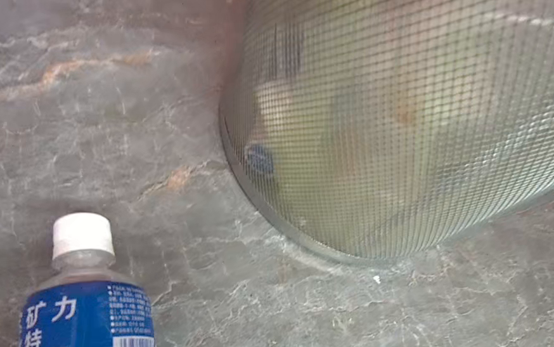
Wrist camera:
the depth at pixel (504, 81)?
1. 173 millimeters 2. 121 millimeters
1. 173 millimeters
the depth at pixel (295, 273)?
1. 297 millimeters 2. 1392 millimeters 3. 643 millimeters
1. 297 millimeters
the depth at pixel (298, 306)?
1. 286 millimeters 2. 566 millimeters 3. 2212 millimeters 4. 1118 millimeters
1. 286 millimeters
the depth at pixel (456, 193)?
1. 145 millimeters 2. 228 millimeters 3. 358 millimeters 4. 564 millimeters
2. 228 millimeters
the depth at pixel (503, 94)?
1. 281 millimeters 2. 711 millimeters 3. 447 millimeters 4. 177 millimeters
4. 177 millimeters
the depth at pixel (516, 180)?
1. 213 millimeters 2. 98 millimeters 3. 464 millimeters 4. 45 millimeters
1. 213 millimeters
